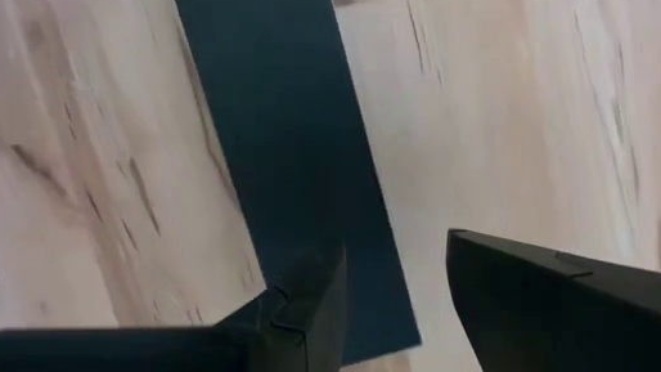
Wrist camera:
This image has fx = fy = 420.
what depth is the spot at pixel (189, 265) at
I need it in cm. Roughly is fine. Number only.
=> 21
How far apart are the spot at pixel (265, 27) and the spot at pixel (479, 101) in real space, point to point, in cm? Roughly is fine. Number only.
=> 10
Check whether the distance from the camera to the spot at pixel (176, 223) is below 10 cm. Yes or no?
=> No
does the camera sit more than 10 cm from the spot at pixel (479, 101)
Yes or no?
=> Yes
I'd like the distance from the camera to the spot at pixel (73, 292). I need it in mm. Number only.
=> 208
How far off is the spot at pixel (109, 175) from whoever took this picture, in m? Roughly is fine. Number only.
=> 0.20
